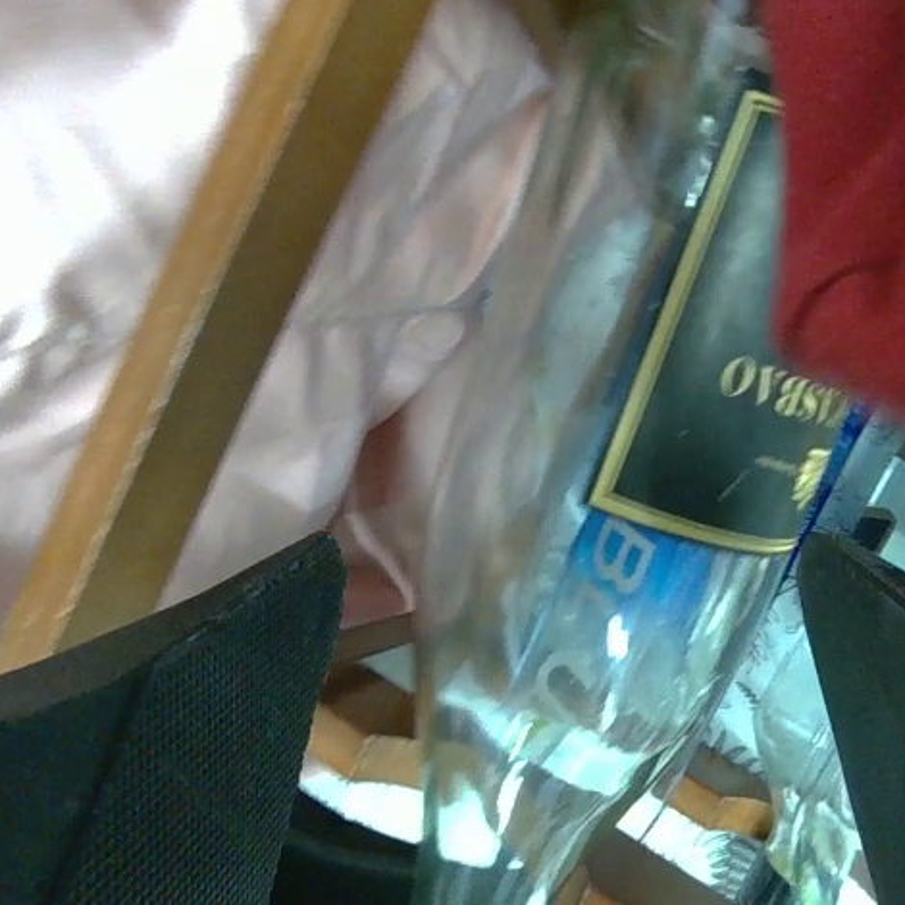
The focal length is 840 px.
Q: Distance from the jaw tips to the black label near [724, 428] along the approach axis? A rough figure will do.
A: 0.02 meters
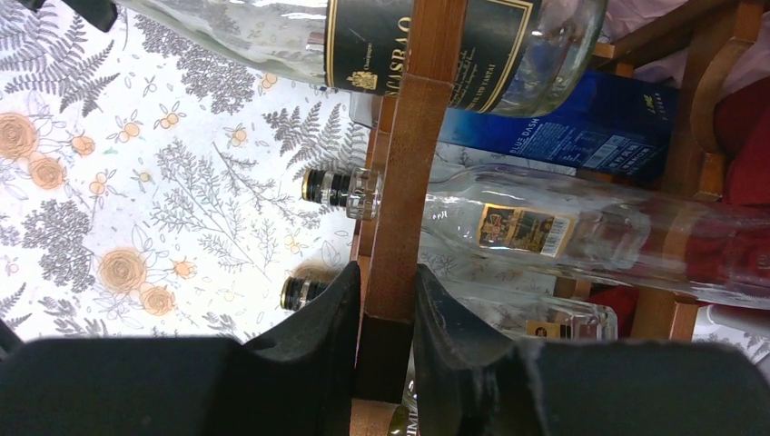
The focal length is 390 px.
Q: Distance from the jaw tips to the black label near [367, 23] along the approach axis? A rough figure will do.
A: 0.08 meters
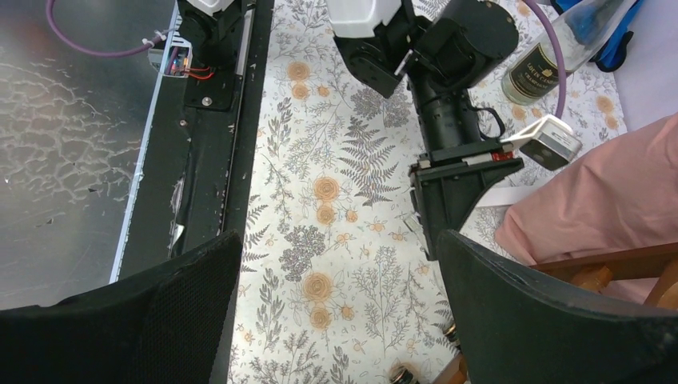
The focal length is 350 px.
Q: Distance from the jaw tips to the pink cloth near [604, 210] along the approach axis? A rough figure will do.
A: 0.16 meters
